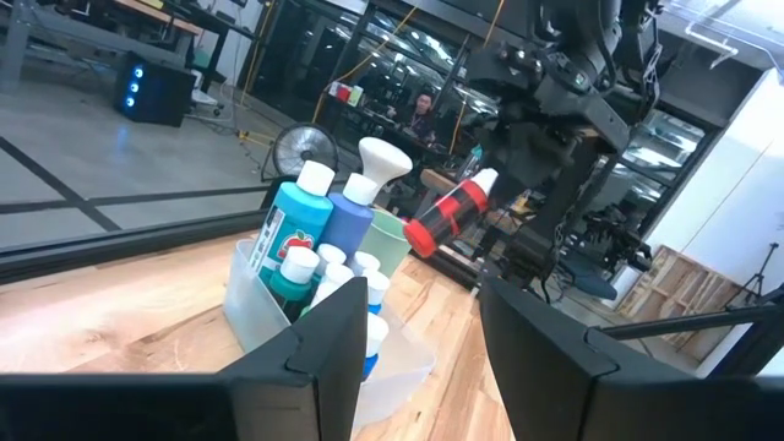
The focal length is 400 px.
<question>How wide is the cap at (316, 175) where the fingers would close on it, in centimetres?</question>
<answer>about 2.7 centimetres</answer>
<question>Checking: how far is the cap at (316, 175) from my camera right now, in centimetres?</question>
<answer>about 33.7 centimetres</answer>
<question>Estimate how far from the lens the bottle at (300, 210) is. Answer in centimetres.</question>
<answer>about 32.9 centimetres</answer>
